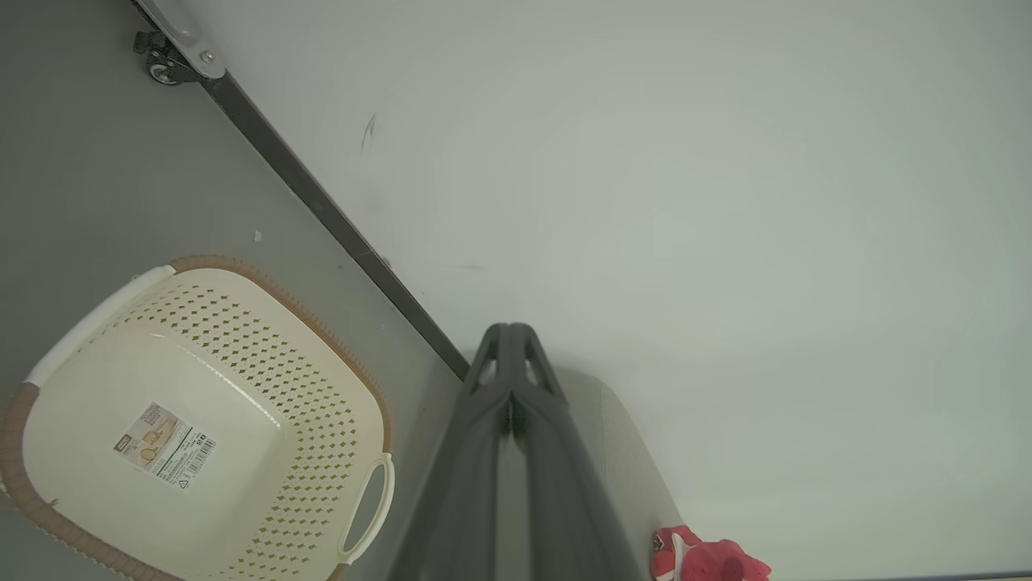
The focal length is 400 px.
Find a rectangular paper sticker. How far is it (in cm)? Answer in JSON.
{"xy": [163, 445], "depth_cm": 37.0}
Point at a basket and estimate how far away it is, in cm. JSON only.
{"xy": [195, 430], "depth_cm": 39.9}
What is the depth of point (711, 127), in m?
0.465
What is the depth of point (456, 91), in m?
0.470
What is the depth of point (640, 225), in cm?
57.2
